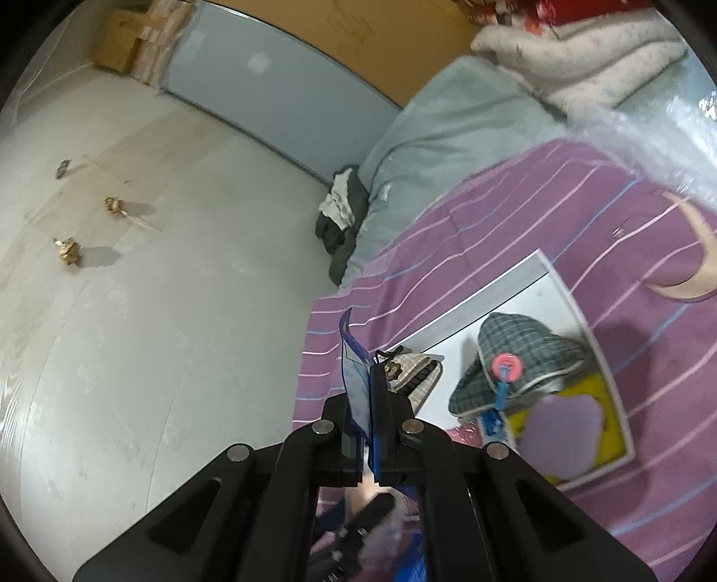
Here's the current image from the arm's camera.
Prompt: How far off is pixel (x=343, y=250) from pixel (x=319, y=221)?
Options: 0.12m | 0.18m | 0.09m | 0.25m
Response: 0.18m

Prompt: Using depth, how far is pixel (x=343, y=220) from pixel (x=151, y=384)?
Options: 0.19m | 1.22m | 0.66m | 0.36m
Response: 0.66m

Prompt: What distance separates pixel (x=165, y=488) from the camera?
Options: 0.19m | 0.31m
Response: 0.31m

